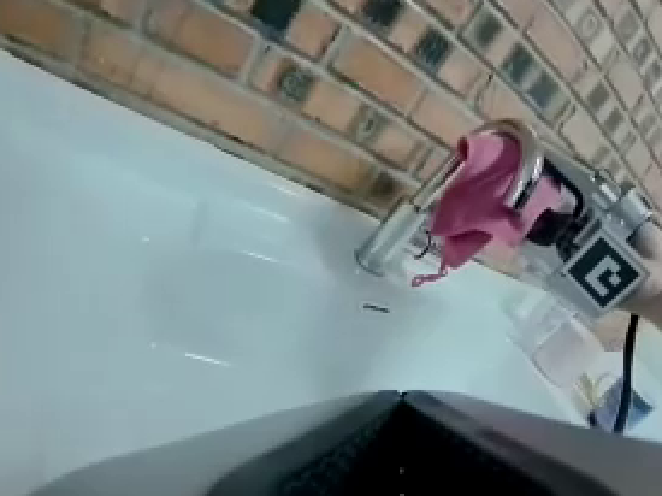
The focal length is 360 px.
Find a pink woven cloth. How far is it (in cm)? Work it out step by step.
Pixel: (470, 217)
Edge pixels: (440, 204), (526, 235)
Span in pixels = sqrt((526 - 440)^2 + (235 - 204)^2) = 91 px
Real span: about 8.3 cm
Depth = focal length * real span / span in pixels = 360 * 8.3 / 91 = 32.8 cm
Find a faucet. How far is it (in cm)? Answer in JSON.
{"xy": [403, 234], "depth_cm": 45.9}
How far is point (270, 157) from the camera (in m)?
0.43
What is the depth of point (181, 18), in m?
0.32
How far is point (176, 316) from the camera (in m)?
0.31
